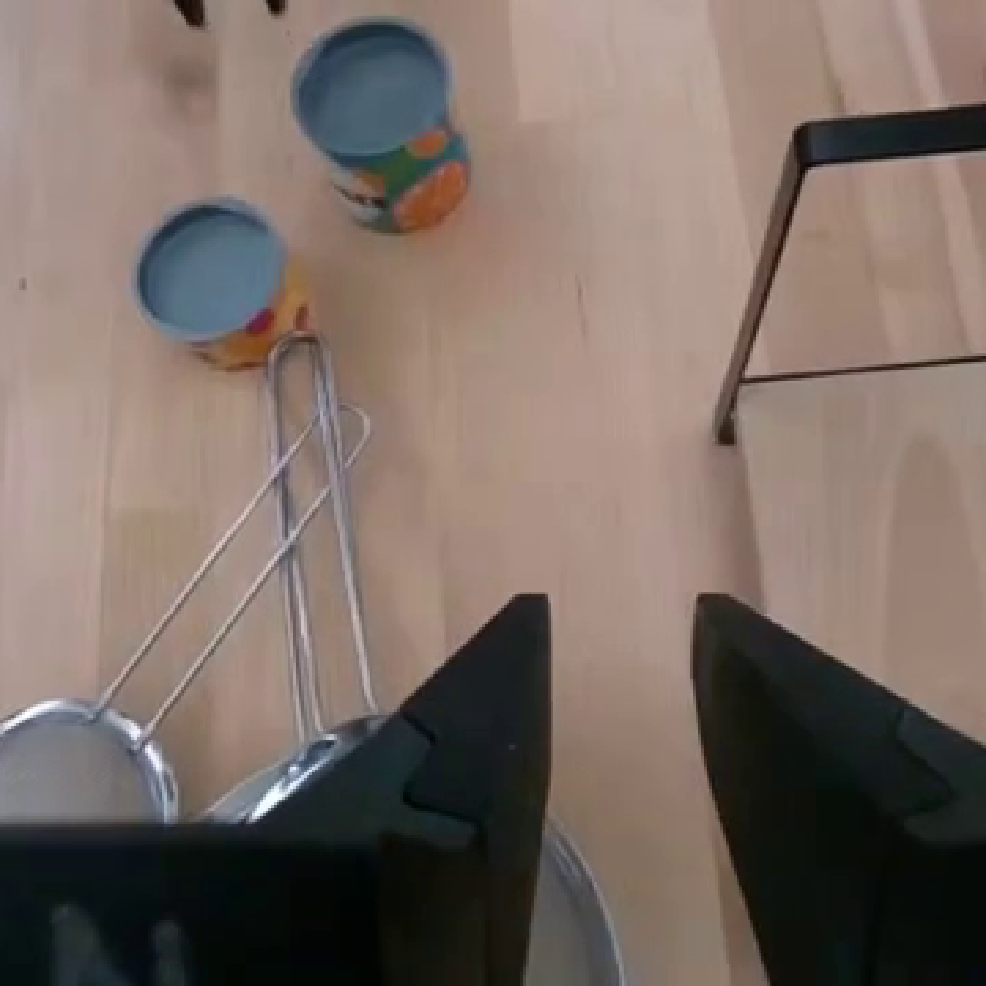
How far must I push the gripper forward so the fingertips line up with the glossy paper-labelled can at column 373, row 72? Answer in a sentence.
Counting only the direction the gripper points, the glossy paper-labelled can at column 373, row 72 is ahead of the jaw tips by 29.4 centimetres.
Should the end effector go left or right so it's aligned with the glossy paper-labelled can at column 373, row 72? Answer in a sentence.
The side of the gripper that the glossy paper-labelled can at column 373, row 72 is on is the left.
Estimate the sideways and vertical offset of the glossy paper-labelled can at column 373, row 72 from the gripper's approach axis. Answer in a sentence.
The in-plane displacement from the gripper axis to the glossy paper-labelled can at column 373, row 72 amounts to 8.3 centimetres left and 8.8 centimetres up.
